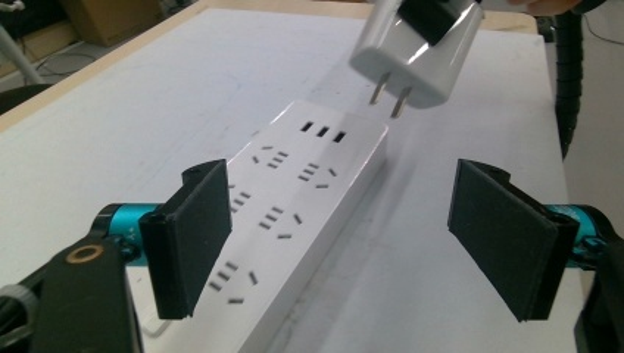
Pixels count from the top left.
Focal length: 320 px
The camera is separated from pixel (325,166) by 214 mm.
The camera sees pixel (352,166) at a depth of 212 mm.
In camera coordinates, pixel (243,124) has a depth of 311 mm.
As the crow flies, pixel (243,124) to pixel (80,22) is 3144 mm.
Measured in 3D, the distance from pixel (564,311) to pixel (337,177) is 141 mm.
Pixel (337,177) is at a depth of 207 mm.
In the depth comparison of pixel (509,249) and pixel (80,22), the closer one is pixel (509,249).
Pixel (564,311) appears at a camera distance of 165 mm.
